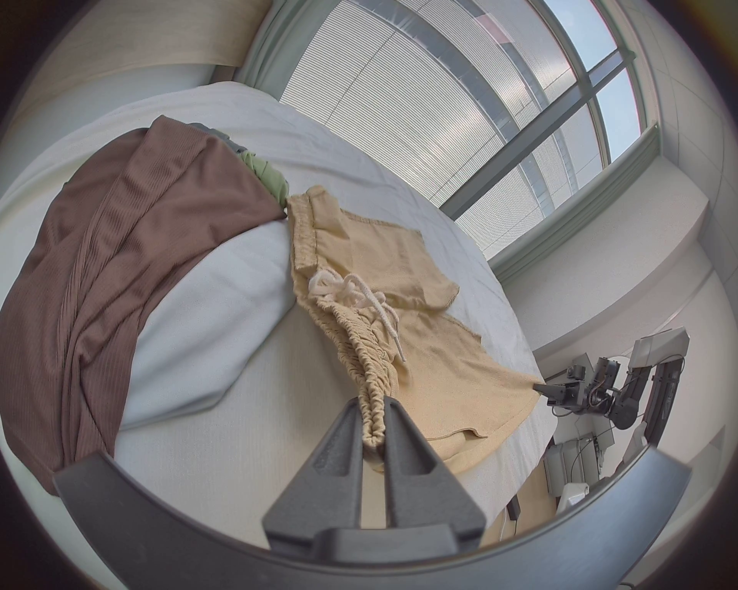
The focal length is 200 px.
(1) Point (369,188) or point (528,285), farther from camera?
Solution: Of point (369,188) and point (528,285), the more distant from the viewpoint is point (528,285).
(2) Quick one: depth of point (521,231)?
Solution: Point (521,231) is at a depth of 152 cm.
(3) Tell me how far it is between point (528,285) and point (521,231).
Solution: Going straight from point (528,285) to point (521,231) covers 53 cm.
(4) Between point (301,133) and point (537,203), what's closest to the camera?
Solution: Comparing point (301,133) and point (537,203), the smaller distance from the camera belongs to point (301,133).
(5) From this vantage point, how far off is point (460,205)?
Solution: Point (460,205) sits 132 cm from the camera.
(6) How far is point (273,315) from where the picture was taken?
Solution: The camera sees point (273,315) at a depth of 19 cm.
